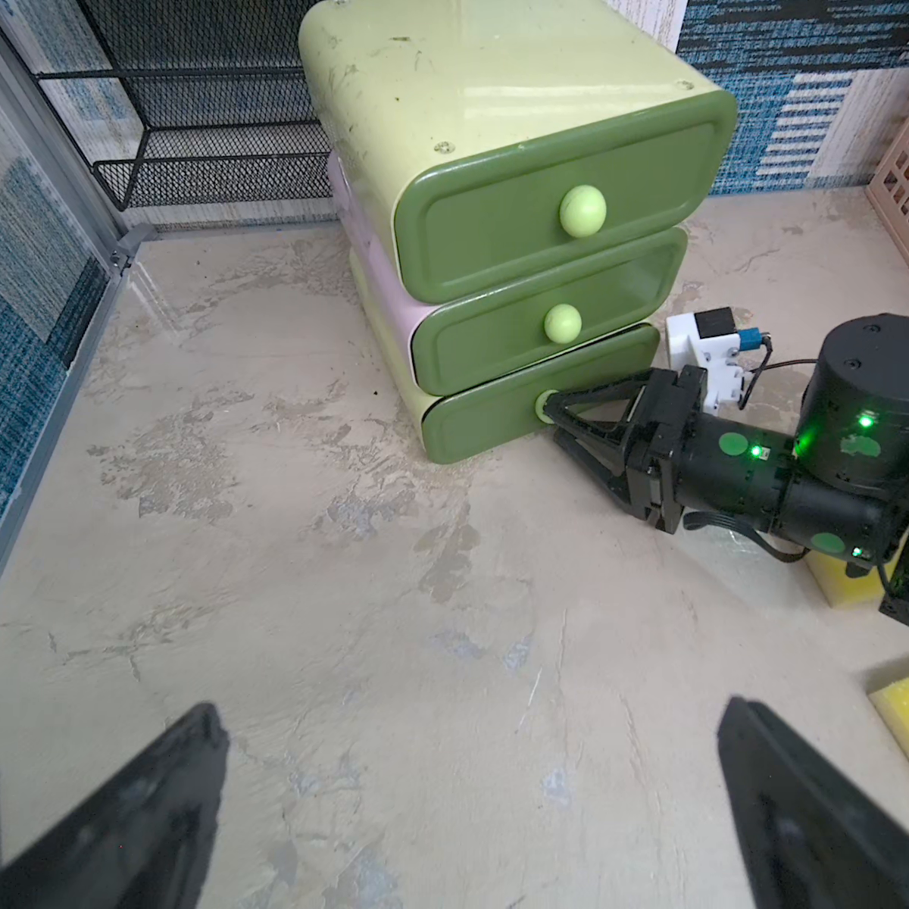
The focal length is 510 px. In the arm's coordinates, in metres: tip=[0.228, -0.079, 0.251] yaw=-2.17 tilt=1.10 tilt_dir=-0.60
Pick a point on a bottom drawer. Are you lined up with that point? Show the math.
Bottom drawer: at (484, 428)
Going straight down, the gripper lands at: (478, 803)
Gap right in the picture ≈ 0.004 m
Gap up in the picture ≈ 0.218 m
Picture right, in the arm's axes = (cos(yaw), sin(yaw)) = (cos(-2.17), sin(-2.17)) = (-0.564, -0.826)
Picture up, in the arm's axes = (-sin(yaw), cos(yaw)) = (0.826, -0.564)
Move = gap right × picture right + gap up × picture up = 0.004 × (-0.564, -0.826) + 0.218 × (0.826, -0.564) = (0.178, -0.126) m
Goal = tip + move = (0.228, -0.079) + (0.178, -0.126) = (0.406, -0.205) m
Distance to move = √(0.178² + (-0.126)²) = 0.218 m
Lined up (within 0.02 m)? 0.218 ≥ 0.02, so no
